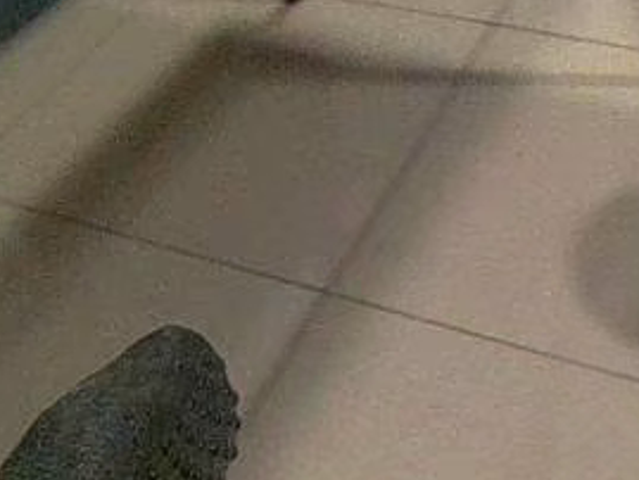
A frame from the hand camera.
I'd like the distance from the camera to the spot at (3, 476).

Approximately 74 millimetres.

The spot at (193, 438) — depth?

Approximately 89 millimetres.

Looking at this photo, what's the depth of the spot at (374, 312)?

Approximately 1048 millimetres.

What's the spatial distance between the spot at (3, 476) and the spot at (374, 312)?

Approximately 979 millimetres.

Determine the distance from the spot at (193, 474) to the spot at (193, 438).

Approximately 3 millimetres.

What depth does the camera see the spot at (193, 474) at?

Approximately 89 millimetres.

Depth to the spot at (150, 428), please.

Approximately 78 millimetres.

